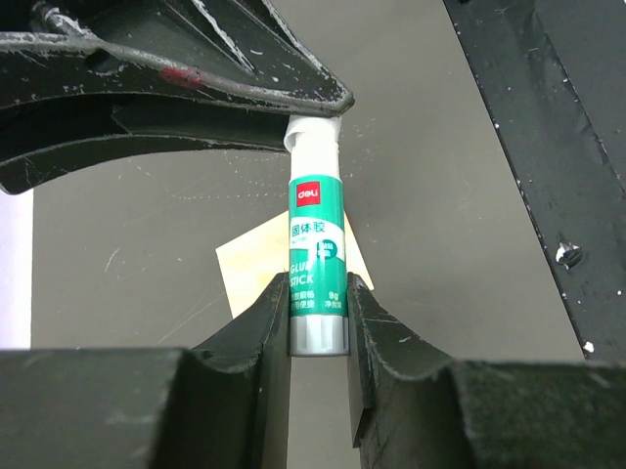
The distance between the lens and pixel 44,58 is 4 inches.
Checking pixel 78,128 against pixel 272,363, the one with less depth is pixel 272,363.
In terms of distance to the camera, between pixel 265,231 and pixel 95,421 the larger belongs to pixel 265,231.
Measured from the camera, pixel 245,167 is 18 inches away.
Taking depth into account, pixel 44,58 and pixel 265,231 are 13 inches apart.
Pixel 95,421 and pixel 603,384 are 2 inches apart.
